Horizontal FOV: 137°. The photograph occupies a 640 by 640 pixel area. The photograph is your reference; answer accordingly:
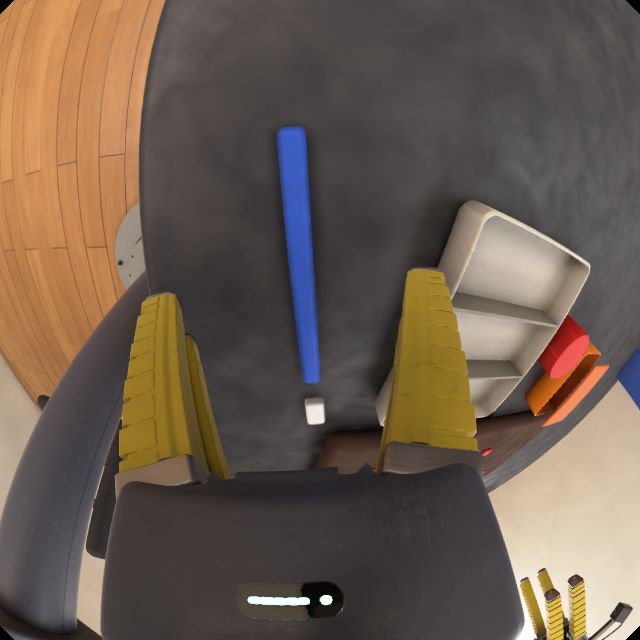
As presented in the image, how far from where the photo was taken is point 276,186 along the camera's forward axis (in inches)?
5.04

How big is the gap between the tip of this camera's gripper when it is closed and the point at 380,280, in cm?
6.2

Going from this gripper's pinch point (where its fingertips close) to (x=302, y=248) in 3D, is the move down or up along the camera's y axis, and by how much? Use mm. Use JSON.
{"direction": "up", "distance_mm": 33}

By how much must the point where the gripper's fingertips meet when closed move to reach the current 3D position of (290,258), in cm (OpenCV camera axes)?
(-0.1, -2.9, 0.0)

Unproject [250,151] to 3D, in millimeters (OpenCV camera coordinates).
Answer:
(-36, -86, 115)

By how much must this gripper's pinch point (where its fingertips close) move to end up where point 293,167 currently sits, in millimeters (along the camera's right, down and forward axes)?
(2, -69, -31)

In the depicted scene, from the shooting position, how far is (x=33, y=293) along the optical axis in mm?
815

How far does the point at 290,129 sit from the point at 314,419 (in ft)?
0.755

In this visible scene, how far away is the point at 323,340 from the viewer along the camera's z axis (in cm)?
19.5

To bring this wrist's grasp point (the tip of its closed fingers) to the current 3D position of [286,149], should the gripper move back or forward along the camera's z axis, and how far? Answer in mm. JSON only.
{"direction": "back", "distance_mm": 37}

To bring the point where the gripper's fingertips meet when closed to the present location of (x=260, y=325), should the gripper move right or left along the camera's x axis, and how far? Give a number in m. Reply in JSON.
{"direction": "left", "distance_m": 0.026}

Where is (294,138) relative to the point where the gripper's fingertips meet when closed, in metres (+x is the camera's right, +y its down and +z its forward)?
(0.003, -0.081, -0.040)

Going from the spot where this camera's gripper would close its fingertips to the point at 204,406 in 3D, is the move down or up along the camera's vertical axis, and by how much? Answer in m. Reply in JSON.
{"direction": "down", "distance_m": 0.044}

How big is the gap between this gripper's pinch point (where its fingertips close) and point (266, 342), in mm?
56

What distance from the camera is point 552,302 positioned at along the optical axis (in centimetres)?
18.6

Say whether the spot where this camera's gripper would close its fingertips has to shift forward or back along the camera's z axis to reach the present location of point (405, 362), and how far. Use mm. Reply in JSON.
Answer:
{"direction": "back", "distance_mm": 65}

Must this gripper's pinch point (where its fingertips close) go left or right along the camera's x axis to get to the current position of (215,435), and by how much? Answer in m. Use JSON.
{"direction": "left", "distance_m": 0.029}

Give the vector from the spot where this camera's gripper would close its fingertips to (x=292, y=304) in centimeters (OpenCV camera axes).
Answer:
(-0.3, -0.4, 2.8)
